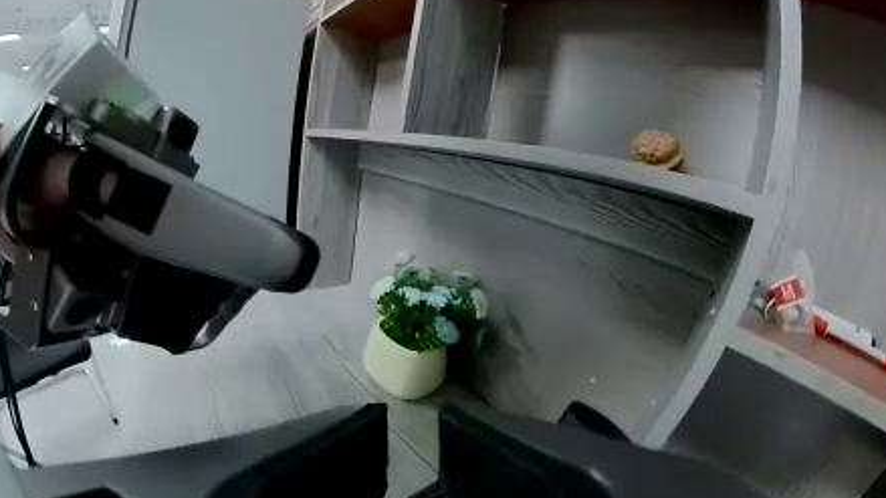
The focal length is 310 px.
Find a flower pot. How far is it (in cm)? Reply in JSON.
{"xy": [406, 376], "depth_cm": 39.6}
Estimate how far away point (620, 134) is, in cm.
25.2
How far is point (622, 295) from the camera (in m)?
0.27
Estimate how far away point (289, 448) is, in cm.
6.7
